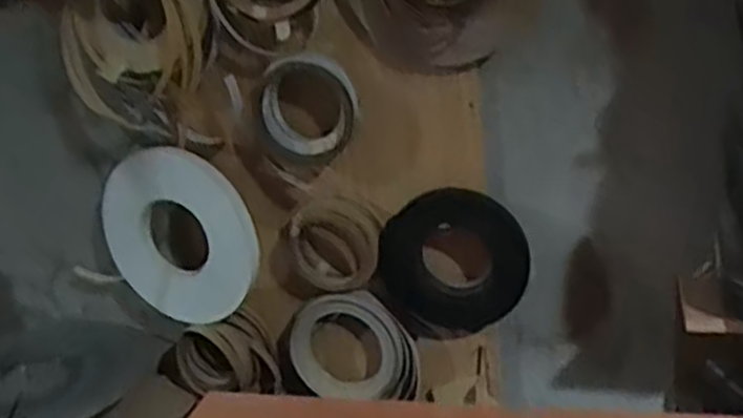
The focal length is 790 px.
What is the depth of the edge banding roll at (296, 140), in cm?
140.8
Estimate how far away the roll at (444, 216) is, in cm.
144.3
